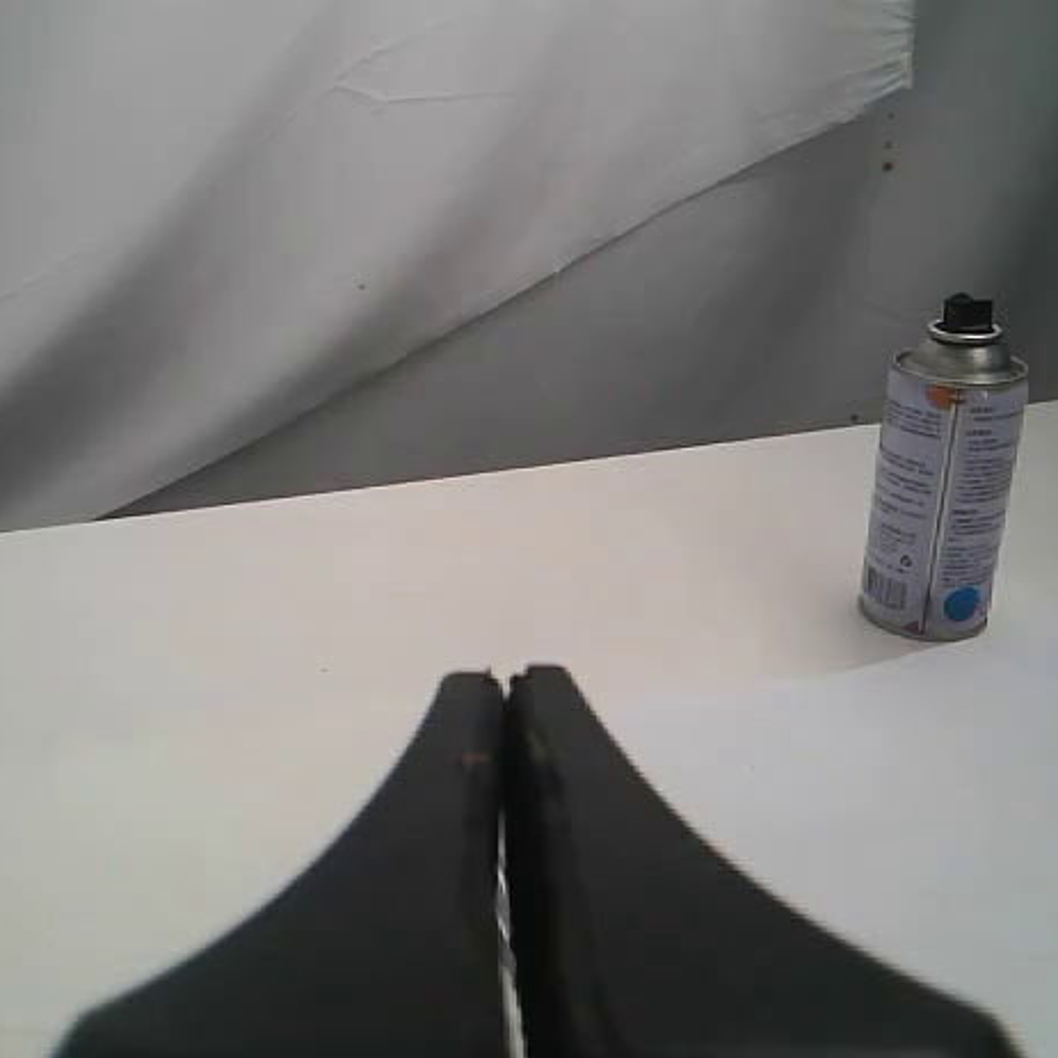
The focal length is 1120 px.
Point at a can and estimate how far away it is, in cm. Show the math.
Location: (949, 503)
Edge pixels: (923, 641), (969, 296)
Size in pixels = √((969 − 923)² + (641 − 296)²) = 348 px
Real size ≈ 16.4 cm
Depth = focal length × real size ÷ size in pixels = 1120 × 16.4 ÷ 348 = 52.8 cm
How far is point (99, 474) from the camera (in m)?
0.947
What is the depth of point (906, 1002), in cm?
5.9
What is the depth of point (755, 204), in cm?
105.0
